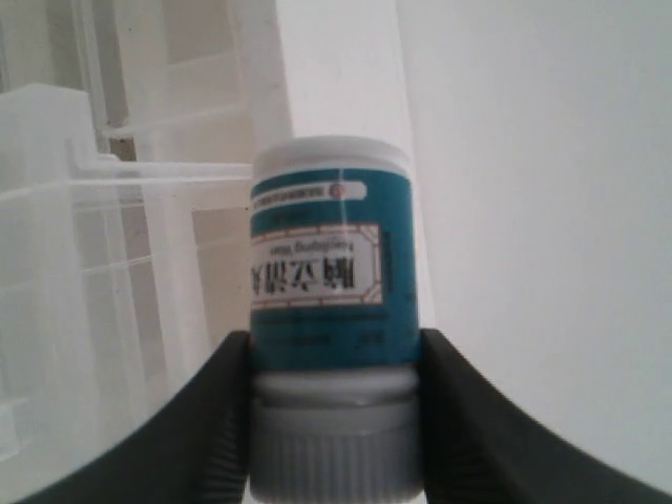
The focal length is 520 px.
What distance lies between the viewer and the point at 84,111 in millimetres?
145

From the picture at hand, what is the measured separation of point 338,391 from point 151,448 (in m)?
0.034

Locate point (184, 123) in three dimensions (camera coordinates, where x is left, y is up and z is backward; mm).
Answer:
(65, 47, -226)

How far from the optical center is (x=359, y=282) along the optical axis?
101 mm

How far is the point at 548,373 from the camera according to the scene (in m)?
0.407

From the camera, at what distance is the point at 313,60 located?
0.231 metres

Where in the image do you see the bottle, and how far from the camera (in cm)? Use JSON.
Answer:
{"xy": [331, 263], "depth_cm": 10.1}

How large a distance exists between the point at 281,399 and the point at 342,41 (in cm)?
22.8

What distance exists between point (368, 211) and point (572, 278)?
34.3 centimetres

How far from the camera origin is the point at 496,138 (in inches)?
16.10

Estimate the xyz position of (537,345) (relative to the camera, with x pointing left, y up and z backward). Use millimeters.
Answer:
(-159, -90, -409)

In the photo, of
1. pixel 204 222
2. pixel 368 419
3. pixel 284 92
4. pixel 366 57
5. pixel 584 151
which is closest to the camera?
pixel 368 419

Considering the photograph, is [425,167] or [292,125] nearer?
[292,125]

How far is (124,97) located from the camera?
0.785 feet

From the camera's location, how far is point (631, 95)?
1.225 ft

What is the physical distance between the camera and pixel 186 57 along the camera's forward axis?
22.7 cm

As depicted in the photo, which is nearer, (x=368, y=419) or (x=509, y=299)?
(x=368, y=419)

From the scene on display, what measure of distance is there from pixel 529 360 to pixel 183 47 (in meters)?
0.340
